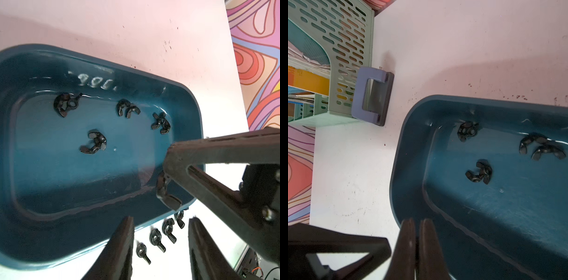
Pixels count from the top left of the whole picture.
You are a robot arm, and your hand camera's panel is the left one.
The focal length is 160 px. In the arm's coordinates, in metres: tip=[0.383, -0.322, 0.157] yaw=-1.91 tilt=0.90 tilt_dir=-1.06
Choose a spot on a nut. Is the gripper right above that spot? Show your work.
Nut: pixel (166, 193)
Where the gripper would land: (91, 195)
Error right in the picture ≈ 0.014 m
Error up in the picture ≈ 0.015 m
Picture right, in the arm's axes = (cos(yaw), sin(yaw)) = (cos(-1.91), sin(-1.91)) = (-0.333, -0.943)
Picture up, in the arm's axes = (-sin(yaw), cos(yaw)) = (0.943, -0.333)
Move = error right · picture right + error up · picture up = 0.014 · (-0.333, -0.943) + 0.015 · (0.943, -0.333) = (0.009, -0.018) m
New position = tip + move = (0.383, -0.322) + (0.009, -0.018) = (0.392, -0.340) m
Length of the move = √(0.009² + (-0.018)²) = 0.02012 m
Lined up (within 0.02 m)? 0.02012 ≥ 0.02, so no
